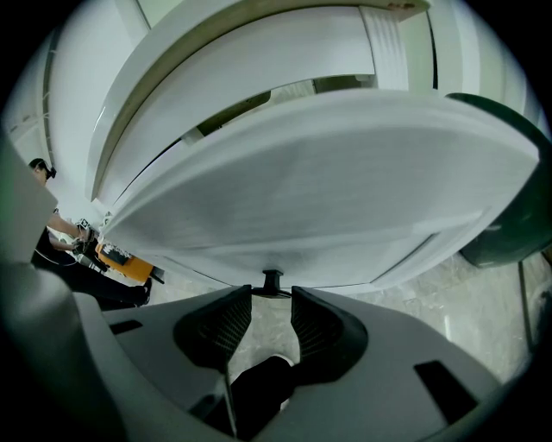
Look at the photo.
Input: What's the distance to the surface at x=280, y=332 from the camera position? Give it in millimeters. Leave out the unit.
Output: 459
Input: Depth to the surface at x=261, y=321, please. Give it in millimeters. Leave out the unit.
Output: 510
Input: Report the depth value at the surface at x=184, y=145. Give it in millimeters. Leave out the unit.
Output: 174
